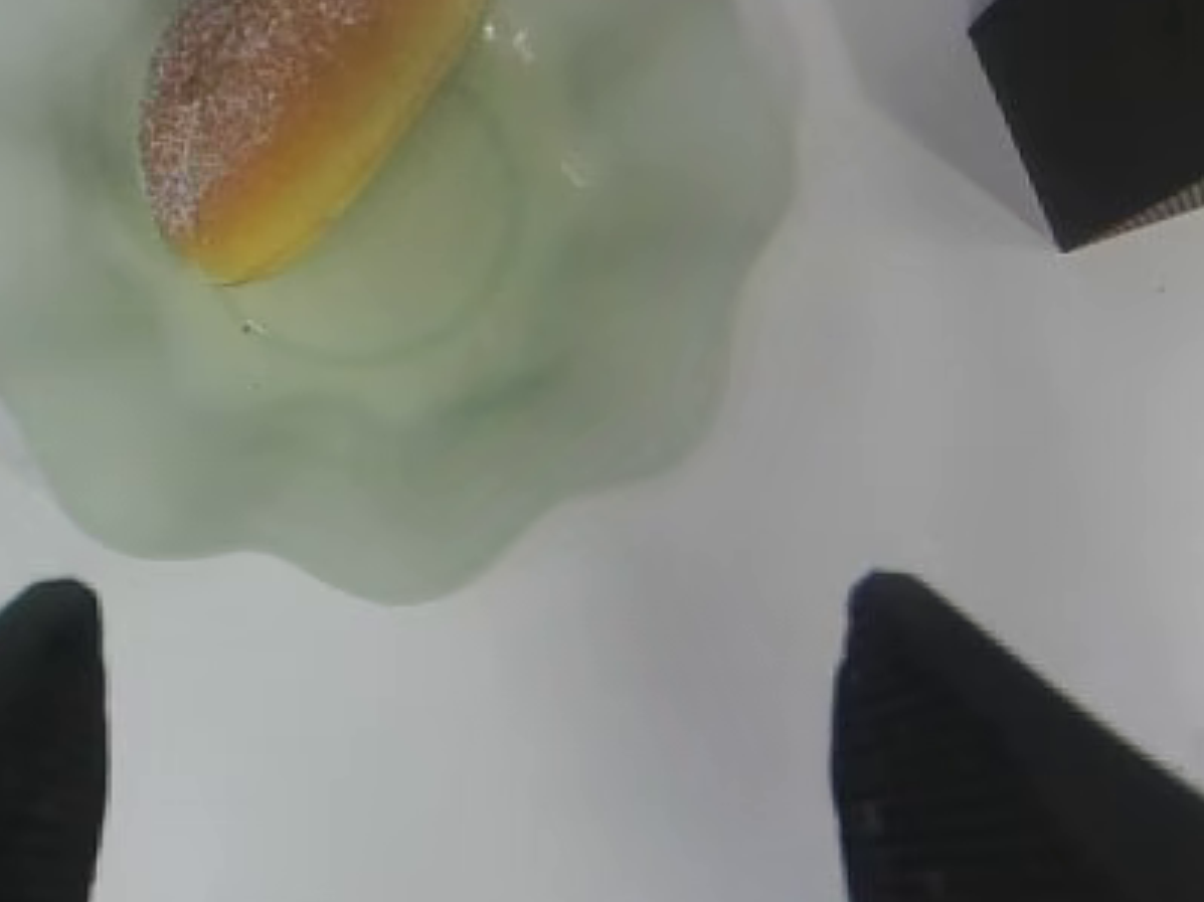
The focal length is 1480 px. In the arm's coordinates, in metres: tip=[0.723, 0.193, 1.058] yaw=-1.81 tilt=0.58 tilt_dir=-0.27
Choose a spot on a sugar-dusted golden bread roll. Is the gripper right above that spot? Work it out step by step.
Sugar-dusted golden bread roll: at (309, 46)
Spot straight below the gripper: (427, 629)
Error right in the image ≈ -0.032 m
Error up in the image ≈ 0.138 m
Image right, in the arm's axes = (cos(yaw), sin(yaw)) = (cos(-1.81), sin(-1.81)) = (-0.237, -0.972)
Image up, in the arm's axes = (-sin(yaw), cos(yaw)) = (0.972, -0.237)
Move = error right × image right + error up × image up = -0.032 × (-0.237, -0.972) + 0.138 × (0.972, -0.237) = (0.142, -0.002) m
New position = tip + move = (0.723, 0.193) + (0.142, -0.002) = (0.865, 0.191) m
Length of the move = √(0.142² + (-0.002)²) = 0.142 m
Lined up (within 0.02 m)? 0.142 ≥ 0.02, so no
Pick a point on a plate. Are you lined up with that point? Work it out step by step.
Plate: at (496, 342)
Spot straight below the gripper: (427, 629)
Error right in the image ≈ 0.018 m
Error up in the image ≈ 0.078 m
Image right, in the arm's axes = (cos(yaw), sin(yaw)) = (cos(-1.81), sin(-1.81)) = (-0.237, -0.972)
Image up, in the arm's axes = (-sin(yaw), cos(yaw)) = (0.972, -0.237)
Move = error right × image right + error up × image up = 0.018 × (-0.237, -0.972) + 0.078 × (0.972, -0.237) = (0.072, -0.036) m
New position = tip + move = (0.723, 0.193) + (0.072, -0.036) = (0.795, 0.157) m
Length of the move = √(0.072² + (-0.036)²) = 0.080 m
Lined up (within 0.02 m)? 0.080 ≥ 0.02, so no
